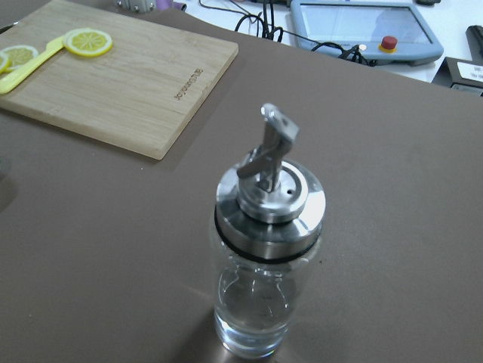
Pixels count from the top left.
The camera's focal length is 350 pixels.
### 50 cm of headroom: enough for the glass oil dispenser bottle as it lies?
yes

